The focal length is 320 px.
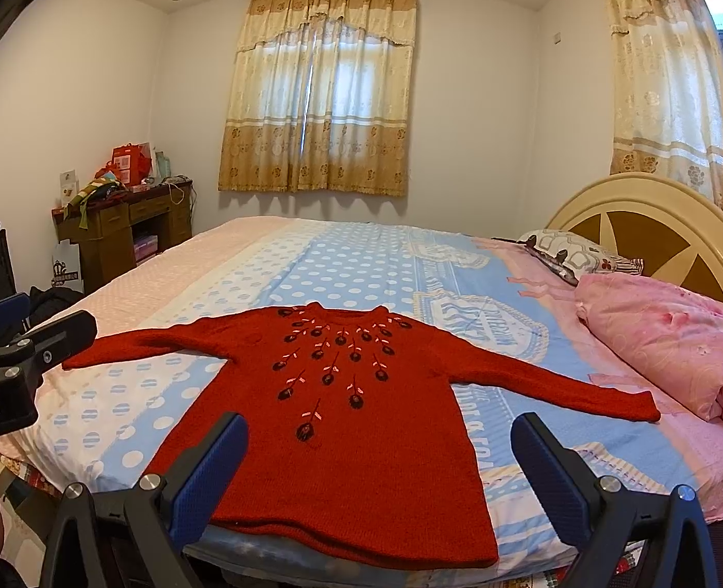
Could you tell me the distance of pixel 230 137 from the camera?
85.47 inches

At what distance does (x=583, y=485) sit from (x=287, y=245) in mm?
1129

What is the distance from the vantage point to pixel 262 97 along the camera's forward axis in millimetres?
2049

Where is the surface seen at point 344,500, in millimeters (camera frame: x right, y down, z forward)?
(-18, 188, 246)

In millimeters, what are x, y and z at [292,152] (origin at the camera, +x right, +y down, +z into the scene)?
(-533, -1087, 2210)

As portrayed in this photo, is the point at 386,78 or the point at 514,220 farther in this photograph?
the point at 514,220

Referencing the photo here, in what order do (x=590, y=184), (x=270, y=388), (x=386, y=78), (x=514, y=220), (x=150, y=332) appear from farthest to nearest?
(x=514, y=220) > (x=386, y=78) > (x=590, y=184) > (x=150, y=332) > (x=270, y=388)

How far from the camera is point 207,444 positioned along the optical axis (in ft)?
0.279

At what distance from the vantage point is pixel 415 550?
187 millimetres

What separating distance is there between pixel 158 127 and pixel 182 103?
0.319 meters

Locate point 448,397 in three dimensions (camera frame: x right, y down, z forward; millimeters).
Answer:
(121, 143, 412)

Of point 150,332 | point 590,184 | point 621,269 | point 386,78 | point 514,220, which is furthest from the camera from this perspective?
point 514,220

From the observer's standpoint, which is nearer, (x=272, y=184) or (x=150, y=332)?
(x=150, y=332)

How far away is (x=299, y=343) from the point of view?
547 millimetres

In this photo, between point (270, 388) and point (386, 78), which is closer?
point (270, 388)

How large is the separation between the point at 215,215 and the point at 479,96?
7.692 feet

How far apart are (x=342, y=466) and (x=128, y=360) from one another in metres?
0.432

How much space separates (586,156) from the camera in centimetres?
129.9

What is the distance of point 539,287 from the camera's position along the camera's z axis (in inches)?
36.50

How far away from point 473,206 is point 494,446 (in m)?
2.250

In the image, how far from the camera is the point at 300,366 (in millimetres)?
477

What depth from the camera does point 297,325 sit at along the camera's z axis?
61.4 cm

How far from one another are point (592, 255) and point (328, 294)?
38.42 inches
